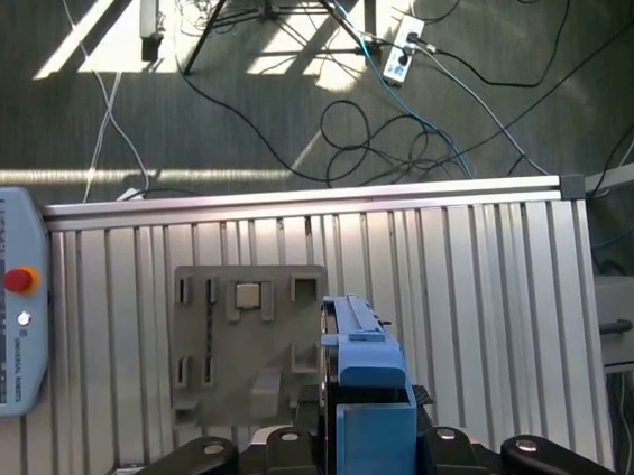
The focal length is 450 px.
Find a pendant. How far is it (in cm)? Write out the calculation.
Position in the image: (8, 303)
Opposite edges: (11, 187), (11, 416)
Size in the image = 416 - 187 = 229 px
True size ≈ 29.3 cm
Distance from the camera = focal length × true size / size in the image = 450 × 29.3 / 229 = 57.6 cm
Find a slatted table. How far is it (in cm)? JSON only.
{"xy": [479, 298], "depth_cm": 64.5}
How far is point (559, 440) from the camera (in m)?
0.638
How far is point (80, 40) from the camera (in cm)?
147.8
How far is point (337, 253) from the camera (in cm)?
63.8
